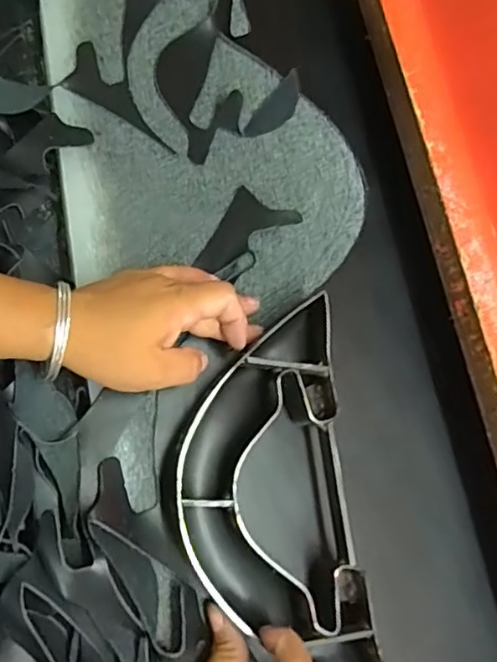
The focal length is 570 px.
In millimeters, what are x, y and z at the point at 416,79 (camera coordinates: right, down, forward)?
(112, -184, 439)

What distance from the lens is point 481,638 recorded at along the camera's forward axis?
447mm

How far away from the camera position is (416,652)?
0.431 metres

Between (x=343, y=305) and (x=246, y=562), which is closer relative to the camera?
(x=246, y=562)

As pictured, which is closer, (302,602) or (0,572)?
(0,572)

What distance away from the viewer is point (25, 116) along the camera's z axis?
0.417 metres

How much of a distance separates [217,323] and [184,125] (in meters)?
0.176

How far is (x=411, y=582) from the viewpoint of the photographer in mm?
451

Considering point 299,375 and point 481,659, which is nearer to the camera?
point 299,375

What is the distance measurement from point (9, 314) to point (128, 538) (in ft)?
0.534

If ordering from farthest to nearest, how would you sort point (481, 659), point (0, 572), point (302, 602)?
point (481, 659) > point (302, 602) > point (0, 572)

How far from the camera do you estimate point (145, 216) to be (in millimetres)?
425

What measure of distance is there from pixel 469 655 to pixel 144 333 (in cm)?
31.8

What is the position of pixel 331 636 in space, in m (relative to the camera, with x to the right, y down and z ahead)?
(0.042, 0.184, 0.371)

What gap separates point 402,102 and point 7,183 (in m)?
0.304

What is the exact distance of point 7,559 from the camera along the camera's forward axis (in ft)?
1.128

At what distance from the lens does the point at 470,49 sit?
410mm

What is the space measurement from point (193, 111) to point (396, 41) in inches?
6.17

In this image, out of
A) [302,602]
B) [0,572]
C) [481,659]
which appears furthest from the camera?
[481,659]

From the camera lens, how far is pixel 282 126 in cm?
48.0

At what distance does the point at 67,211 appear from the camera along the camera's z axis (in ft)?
1.334

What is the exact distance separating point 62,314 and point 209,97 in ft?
0.780

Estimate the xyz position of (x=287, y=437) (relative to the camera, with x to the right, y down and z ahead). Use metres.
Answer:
(0.019, 0.075, 0.431)
